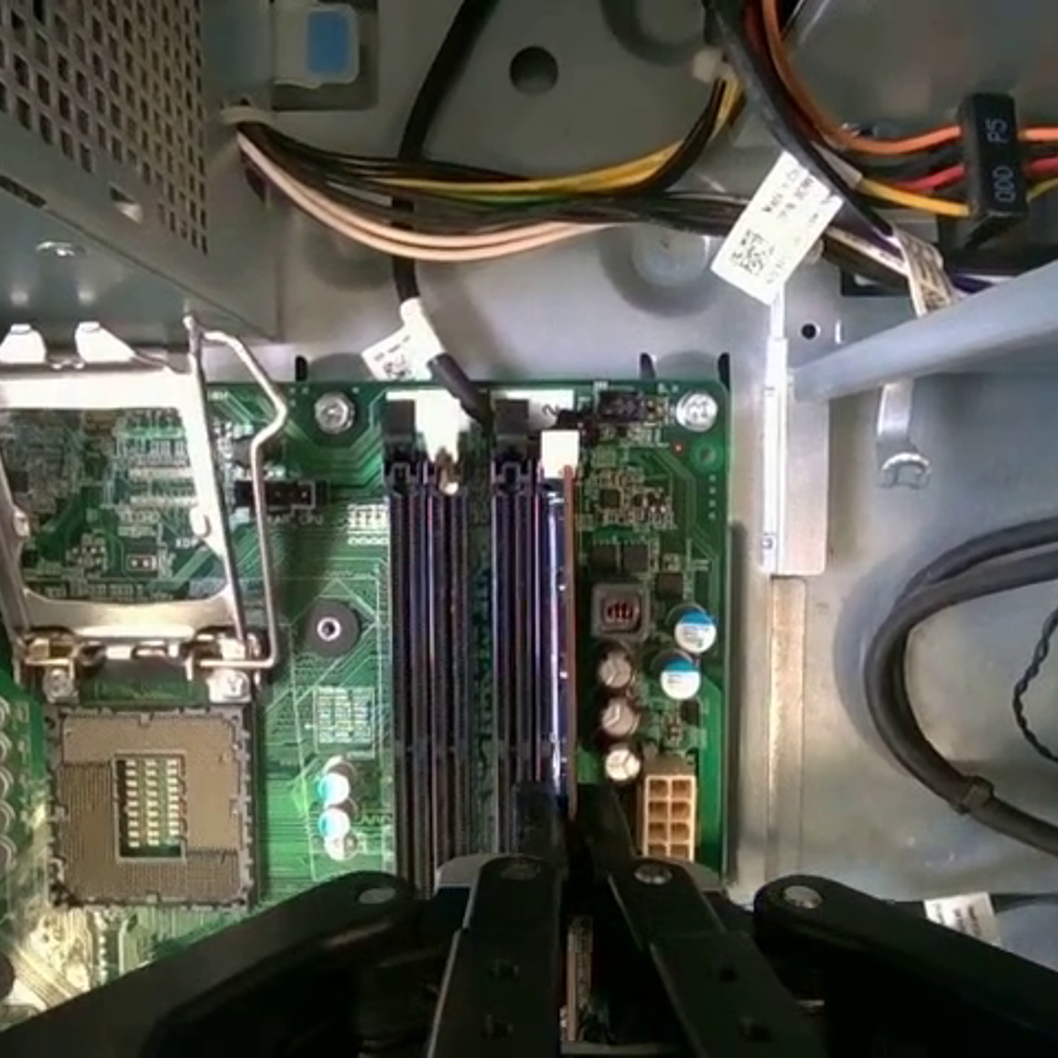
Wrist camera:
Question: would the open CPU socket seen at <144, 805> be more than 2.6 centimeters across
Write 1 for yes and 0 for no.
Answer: 1

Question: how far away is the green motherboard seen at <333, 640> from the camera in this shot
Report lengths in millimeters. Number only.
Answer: 177

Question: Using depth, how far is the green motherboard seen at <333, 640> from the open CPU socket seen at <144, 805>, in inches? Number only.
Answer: 2.1

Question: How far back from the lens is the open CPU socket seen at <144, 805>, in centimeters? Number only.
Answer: 18.0

